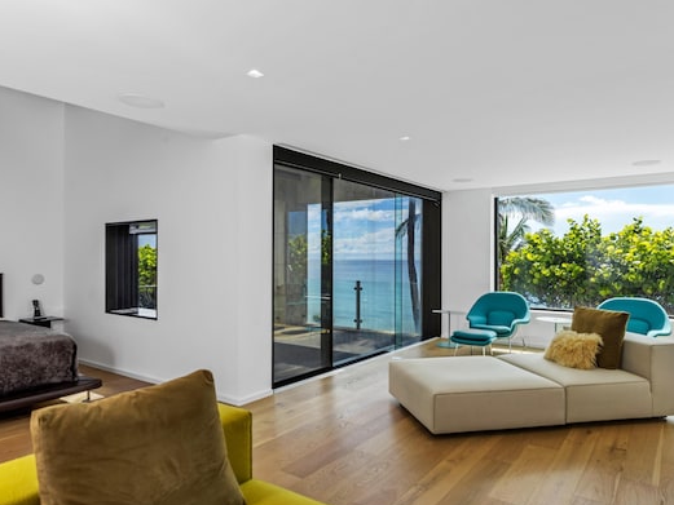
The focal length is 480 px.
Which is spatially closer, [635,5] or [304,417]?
[635,5]

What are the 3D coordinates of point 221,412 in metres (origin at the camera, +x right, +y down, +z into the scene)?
(-0.45, 0.63, 1.88)

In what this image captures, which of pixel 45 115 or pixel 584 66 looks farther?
pixel 45 115

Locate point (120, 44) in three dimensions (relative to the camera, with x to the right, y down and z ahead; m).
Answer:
(-1.08, -1.04, 2.45)

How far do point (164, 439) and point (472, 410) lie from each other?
2.57 meters

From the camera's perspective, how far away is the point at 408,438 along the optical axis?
3404mm

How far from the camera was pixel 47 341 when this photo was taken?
166 inches

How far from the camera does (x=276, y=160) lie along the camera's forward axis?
4636 millimetres

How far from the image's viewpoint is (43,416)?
1306 mm

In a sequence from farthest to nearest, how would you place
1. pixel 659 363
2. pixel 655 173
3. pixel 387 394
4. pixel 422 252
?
pixel 422 252 → pixel 655 173 → pixel 387 394 → pixel 659 363

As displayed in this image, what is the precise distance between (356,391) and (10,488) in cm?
345

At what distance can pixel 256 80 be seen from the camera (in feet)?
9.72

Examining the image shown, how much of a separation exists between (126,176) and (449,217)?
15.3 ft

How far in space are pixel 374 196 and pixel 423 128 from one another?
216cm

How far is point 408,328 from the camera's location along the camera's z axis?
22.4ft

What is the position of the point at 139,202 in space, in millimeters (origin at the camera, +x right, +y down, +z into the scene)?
(-2097, -535, 5163)

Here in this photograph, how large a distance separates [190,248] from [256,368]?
1296 mm

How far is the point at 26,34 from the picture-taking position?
232 cm

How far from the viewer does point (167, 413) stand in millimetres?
1490

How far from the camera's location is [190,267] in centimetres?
459

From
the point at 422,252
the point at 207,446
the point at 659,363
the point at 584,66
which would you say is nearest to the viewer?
the point at 207,446

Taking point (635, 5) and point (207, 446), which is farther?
point (635, 5)

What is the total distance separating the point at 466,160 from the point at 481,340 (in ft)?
6.76
